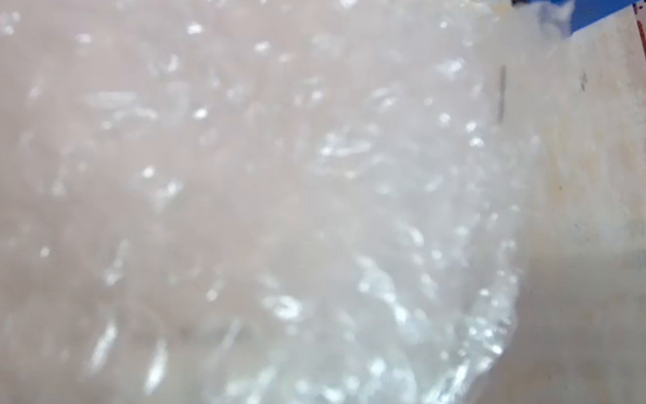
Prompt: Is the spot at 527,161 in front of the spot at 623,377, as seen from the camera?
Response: yes

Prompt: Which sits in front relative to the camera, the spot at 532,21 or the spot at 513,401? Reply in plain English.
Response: Should be the spot at 513,401.

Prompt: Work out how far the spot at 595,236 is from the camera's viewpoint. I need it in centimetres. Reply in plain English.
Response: Close to 42.8 centimeters.

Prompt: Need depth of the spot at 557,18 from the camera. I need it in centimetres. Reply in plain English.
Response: Somewhere near 41.1 centimeters.

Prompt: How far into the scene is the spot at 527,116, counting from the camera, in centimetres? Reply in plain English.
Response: 37.2 centimeters or so.

